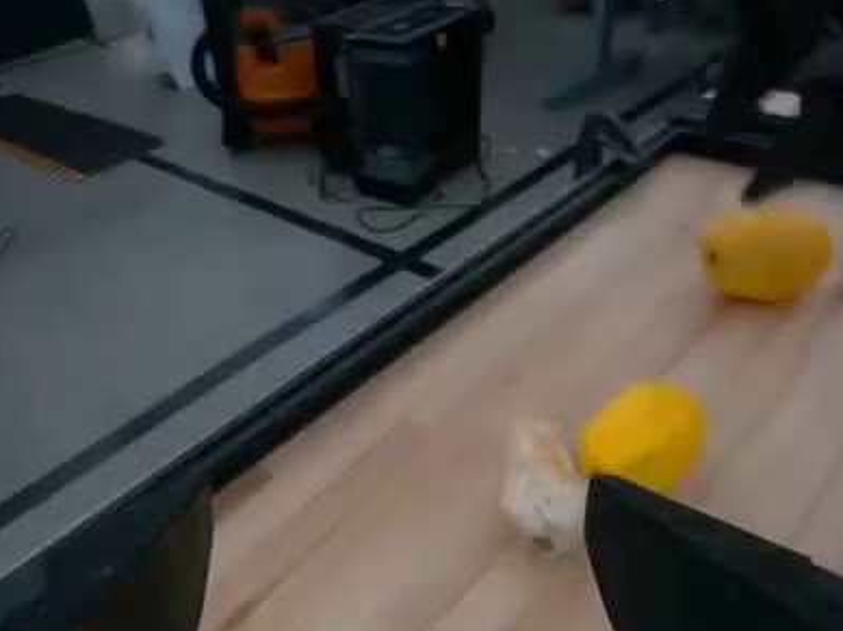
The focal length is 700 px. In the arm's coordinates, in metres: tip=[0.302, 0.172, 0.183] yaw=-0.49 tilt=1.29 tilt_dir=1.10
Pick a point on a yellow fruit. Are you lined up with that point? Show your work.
Yellow fruit: pixel (768, 243)
Spot straight below the gripper: below the image
Offset right in the image ~ 0.231 m
Offset up in the image ~ 0.309 m
Image right, in the arm's axes = (cos(yaw), sin(yaw)) = (cos(-0.49), sin(-0.49)) = (0.882, -0.471)
Image up, in the arm's axes = (-sin(yaw), cos(yaw)) = (0.471, 0.882)
Move = offset right * image right + offset up * image up = 0.231 * (0.882, -0.471) + 0.309 * (0.471, 0.882) = (0.349, 0.164) m
Target = tip + move = (0.302, 0.172) + (0.349, 0.164) = (0.651, 0.336) m
Distance to move = sqrt(0.349**2 + 0.164**2) = 0.386 m
Lined up (within 0.02 m)? 0.386 >= 0.02, so no
